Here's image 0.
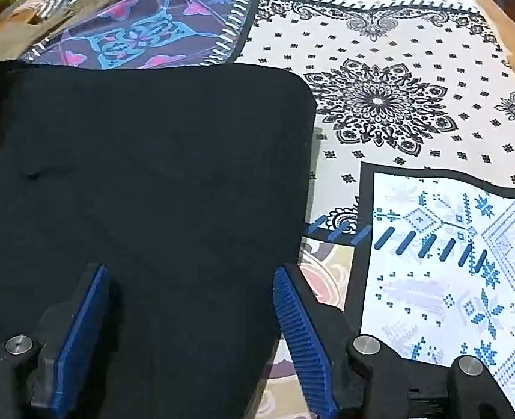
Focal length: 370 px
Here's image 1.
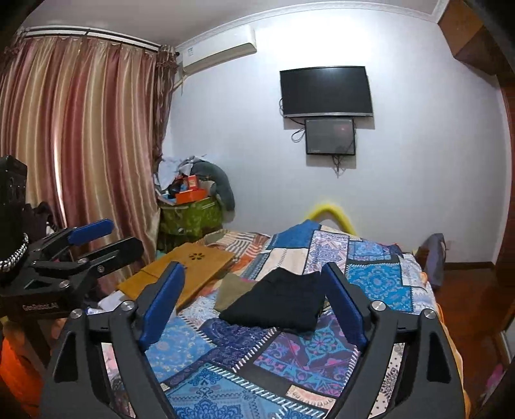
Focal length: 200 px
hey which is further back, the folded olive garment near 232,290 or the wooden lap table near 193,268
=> the wooden lap table
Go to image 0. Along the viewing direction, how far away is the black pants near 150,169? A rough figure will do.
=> around 6 inches
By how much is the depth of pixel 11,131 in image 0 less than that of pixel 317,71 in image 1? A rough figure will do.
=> 41 inches
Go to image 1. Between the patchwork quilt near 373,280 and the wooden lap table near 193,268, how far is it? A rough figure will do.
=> around 27 inches
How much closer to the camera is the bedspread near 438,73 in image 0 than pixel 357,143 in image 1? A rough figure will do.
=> 42 inches
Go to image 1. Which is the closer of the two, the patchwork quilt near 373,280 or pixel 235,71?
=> the patchwork quilt near 373,280
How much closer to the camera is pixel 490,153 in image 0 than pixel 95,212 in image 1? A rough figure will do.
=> 39 inches
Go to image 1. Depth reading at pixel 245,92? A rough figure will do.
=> around 63 inches
